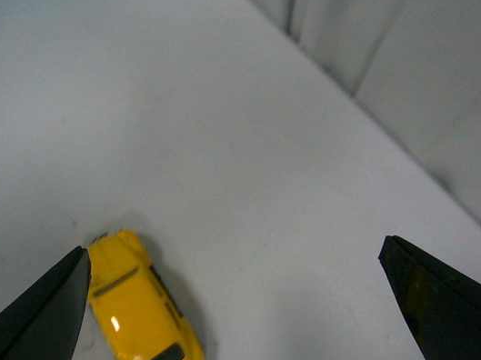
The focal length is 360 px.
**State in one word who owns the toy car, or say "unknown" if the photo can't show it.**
Unknown

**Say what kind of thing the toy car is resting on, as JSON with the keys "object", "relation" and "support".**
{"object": "toy car", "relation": "on", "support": "pale grey surface"}

**Relative to my gripper, is the toy at <141, 310> on the left or the right? Return JSON.**
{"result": "left"}

**How much does the wrist need to advance for the fingertips to be even with the toy at <141, 310>, in centimeters? Return JSON.**
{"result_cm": 5.5}

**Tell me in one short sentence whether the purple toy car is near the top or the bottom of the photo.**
The toy car is yellow, not purple, and it is near the bottom.

